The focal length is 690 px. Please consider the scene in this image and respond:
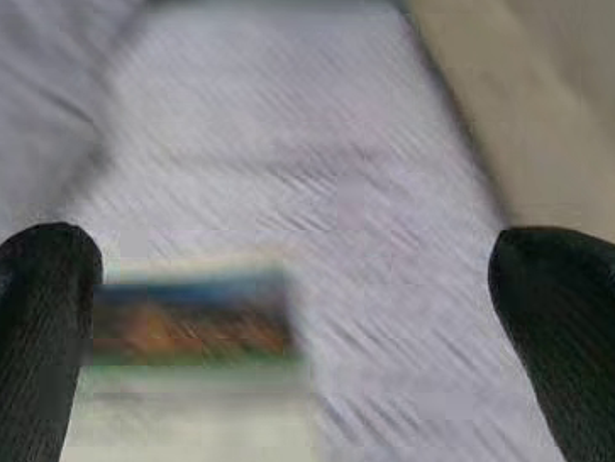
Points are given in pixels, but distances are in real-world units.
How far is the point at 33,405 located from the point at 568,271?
64 millimetres

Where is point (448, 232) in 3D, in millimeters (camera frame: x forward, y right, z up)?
(626, 125, -1)

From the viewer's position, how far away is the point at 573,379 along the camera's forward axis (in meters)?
0.09

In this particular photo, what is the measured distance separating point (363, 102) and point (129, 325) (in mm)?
444

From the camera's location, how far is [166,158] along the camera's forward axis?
0.69 metres

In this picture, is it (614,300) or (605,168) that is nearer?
(614,300)

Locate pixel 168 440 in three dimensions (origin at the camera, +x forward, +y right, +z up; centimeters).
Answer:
(42.7, -8.7, -13.0)

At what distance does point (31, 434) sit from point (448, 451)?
40.3cm

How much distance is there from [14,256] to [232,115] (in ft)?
2.31

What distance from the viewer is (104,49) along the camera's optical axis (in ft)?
2.79

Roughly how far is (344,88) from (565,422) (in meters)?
0.78

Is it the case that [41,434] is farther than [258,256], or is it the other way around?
[258,256]

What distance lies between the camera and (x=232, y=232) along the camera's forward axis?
596 millimetres

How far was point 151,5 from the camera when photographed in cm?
99.7

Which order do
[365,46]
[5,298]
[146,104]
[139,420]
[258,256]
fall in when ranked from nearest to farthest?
[5,298] < [139,420] < [258,256] < [146,104] < [365,46]

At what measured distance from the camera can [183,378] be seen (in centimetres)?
46.3

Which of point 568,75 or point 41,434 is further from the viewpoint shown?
point 568,75

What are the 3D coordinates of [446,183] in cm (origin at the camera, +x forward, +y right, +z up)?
(69.3, 13.7, 4.8)

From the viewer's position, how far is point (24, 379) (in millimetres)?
71

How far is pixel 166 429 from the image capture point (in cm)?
43.3

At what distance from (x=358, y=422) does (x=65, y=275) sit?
390mm

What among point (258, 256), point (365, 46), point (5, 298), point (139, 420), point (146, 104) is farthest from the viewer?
point (365, 46)

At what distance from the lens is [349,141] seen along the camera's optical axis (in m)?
0.74
